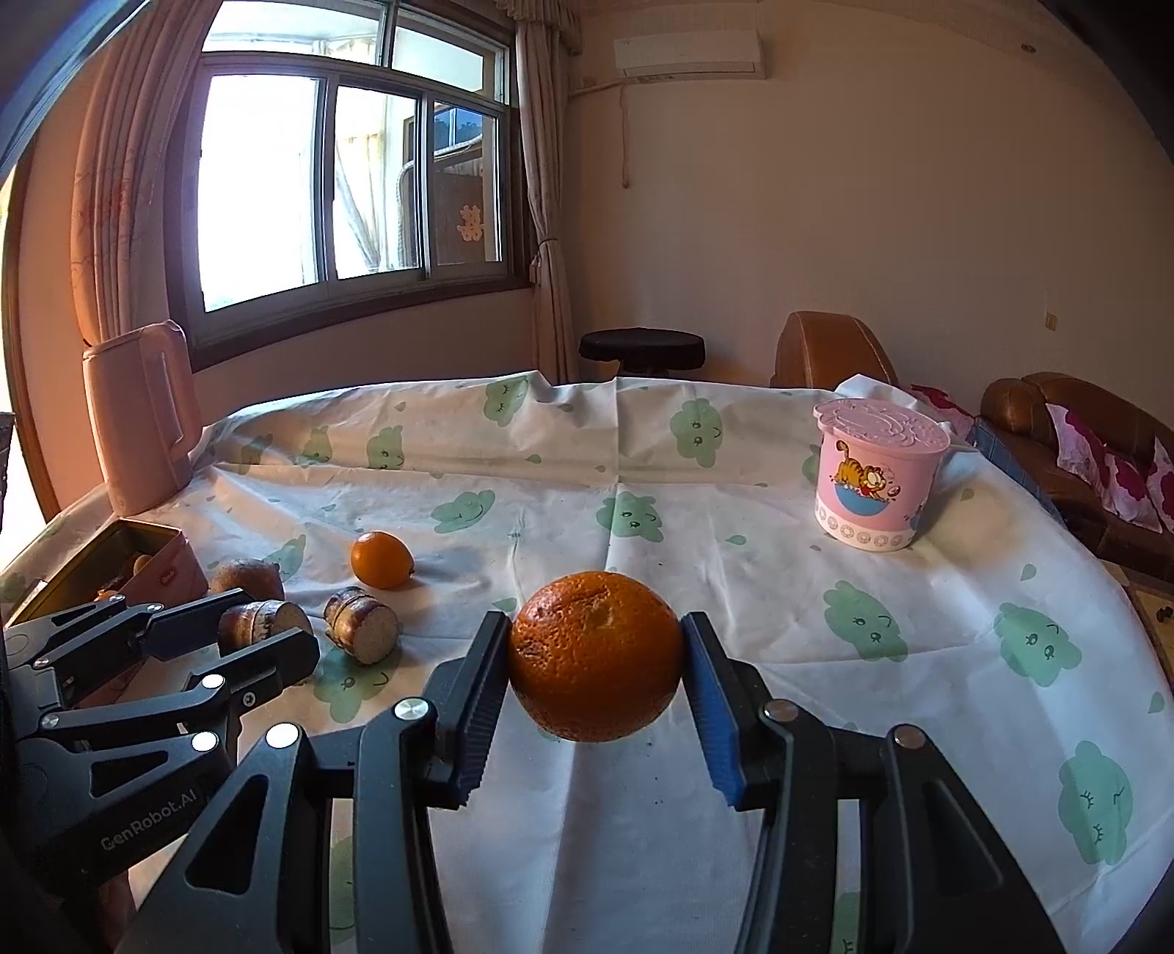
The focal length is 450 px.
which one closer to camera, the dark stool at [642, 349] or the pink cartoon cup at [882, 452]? pink cartoon cup
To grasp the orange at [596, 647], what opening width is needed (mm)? 41
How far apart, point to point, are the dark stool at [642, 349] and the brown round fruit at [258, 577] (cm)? 190.8
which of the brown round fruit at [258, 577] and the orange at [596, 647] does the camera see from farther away brown round fruit
